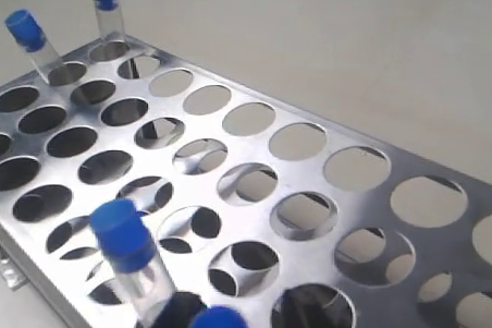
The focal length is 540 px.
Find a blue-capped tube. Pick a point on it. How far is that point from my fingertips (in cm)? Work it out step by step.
Where the fingertips would meet: at (242, 327), depth ≈ 12.0 cm
Blue-capped tube: at (126, 243), depth ≈ 12.2 cm
Ahead = object depth − fingertip depth = 12.2 − 12.0 = 0.2 cm
Right of the fingertips ≈ -2.6 cm
Down from the fingertips ≈ -1.9 cm
Distance = √(ahead² + right² + down²) = √(0.2² + (-2.6)² + (-1.9)²) = 3.2 cm
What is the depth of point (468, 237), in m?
0.15
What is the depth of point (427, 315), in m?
0.14
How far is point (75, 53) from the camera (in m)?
0.28
